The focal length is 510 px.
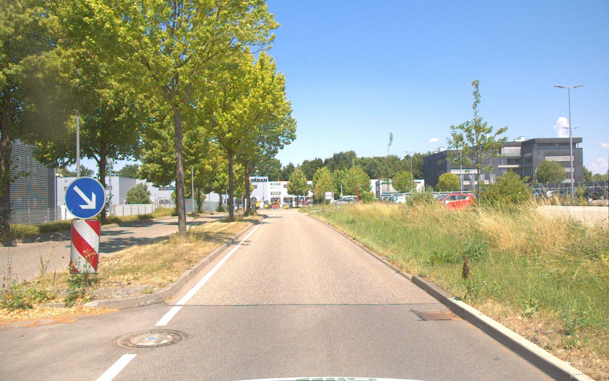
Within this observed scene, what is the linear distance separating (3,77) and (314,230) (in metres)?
13.4

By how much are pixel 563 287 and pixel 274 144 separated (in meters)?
33.9

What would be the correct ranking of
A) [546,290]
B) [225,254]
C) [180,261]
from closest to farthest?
1. [546,290]
2. [180,261]
3. [225,254]

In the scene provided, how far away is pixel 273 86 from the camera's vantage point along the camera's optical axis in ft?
85.2

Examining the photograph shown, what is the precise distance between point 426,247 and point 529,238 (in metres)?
3.21

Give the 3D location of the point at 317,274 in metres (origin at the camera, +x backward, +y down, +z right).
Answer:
(-9.92, 1.60, 0.16)

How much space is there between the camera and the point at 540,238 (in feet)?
29.8

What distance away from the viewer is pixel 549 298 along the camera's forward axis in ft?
20.0

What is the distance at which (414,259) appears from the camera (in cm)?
1053

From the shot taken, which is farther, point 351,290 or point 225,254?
point 225,254

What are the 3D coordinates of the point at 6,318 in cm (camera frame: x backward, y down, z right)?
(-641, 157, -379)

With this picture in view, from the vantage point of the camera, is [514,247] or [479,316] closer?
[479,316]

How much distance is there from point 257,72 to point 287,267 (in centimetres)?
1639

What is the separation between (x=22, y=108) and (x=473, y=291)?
60.6 feet

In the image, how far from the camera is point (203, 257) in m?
11.7

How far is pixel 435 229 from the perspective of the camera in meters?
14.7

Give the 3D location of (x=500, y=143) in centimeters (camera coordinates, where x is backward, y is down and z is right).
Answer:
(-1660, -135, 619)

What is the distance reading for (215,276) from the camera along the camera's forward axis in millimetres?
9746

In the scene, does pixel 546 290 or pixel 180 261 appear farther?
pixel 180 261

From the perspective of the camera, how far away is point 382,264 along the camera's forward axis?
11239 mm

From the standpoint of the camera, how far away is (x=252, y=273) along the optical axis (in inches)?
397

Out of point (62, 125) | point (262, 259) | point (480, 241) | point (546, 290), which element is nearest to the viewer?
point (546, 290)

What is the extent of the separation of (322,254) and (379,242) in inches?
78.6
